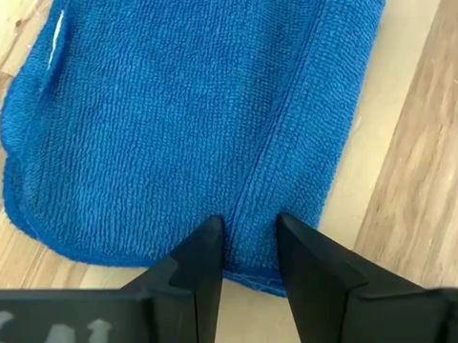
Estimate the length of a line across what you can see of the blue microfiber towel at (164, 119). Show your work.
Actual size ≈ 12.3 cm
Endpoints: (8, 93), (340, 149)
Size in the image = √((340 - 8)² + (149 - 93)²) = 337 px
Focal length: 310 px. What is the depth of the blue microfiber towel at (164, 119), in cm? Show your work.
Depth = focal length · actual size / size in the image = 310 · 12.3 / 337 = 11.3 cm
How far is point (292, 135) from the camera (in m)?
0.104
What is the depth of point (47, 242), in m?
0.105
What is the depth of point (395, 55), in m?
0.122
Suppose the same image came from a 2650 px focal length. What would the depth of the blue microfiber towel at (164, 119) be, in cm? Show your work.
Depth = focal length · actual size / size in the image = 2650 · 12.3 / 337 = 96.7 cm
